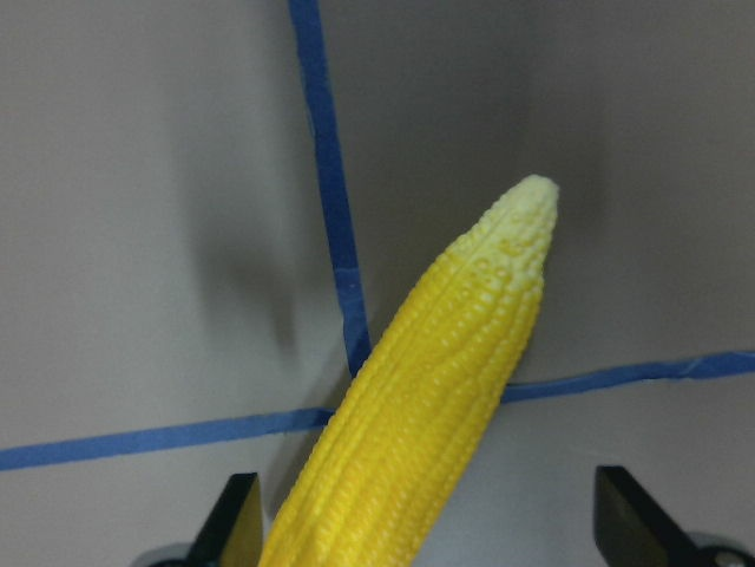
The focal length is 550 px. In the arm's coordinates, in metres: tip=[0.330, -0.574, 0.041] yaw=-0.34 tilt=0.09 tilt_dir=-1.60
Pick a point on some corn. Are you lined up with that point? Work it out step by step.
Corn: pixel (389, 460)
Going straight down, the gripper lands at: (416, 446)
Offset right in the image ≈ -0.009 m
Offset up in the image ≈ -0.004 m
Image right, in the arm's axes = (cos(yaw), sin(yaw)) = (cos(-0.34), sin(-0.34)) = (0.943, -0.333)
Image up, in the arm's axes = (-sin(yaw), cos(yaw)) = (0.333, 0.943)
Move = offset right * image right + offset up * image up = -0.009 * (0.943, -0.333) + (-0.004) * (0.333, 0.943) = (-0.010, -0.001) m
Target = tip + move = (0.330, -0.574) + (-0.010, -0.001) = (0.320, -0.575) m
Length of the move = sqrt((-0.010)^2 + (-0.001)^2) = 0.010 m
Lined up (within 0.02 m)? 0.010 < 0.02, so yes
